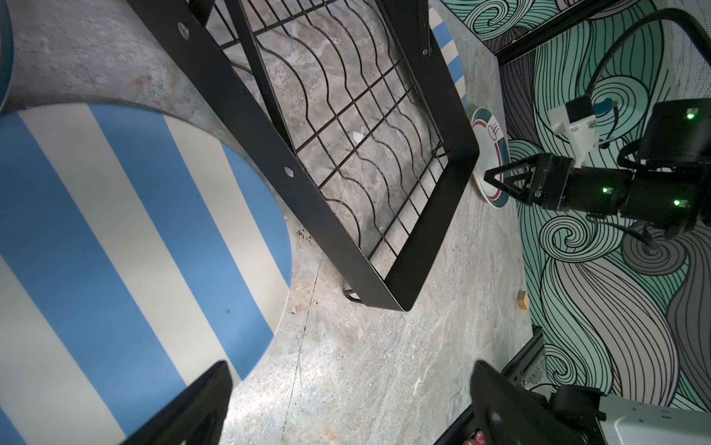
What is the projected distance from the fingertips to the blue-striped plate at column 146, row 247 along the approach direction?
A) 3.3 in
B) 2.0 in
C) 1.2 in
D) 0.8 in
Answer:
A) 3.3 in
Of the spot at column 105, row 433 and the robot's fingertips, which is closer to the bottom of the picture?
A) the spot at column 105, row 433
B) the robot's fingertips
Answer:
A) the spot at column 105, row 433
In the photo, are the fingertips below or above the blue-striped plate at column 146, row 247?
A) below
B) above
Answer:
A) below
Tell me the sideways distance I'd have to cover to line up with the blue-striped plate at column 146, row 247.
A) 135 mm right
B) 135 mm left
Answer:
B) 135 mm left
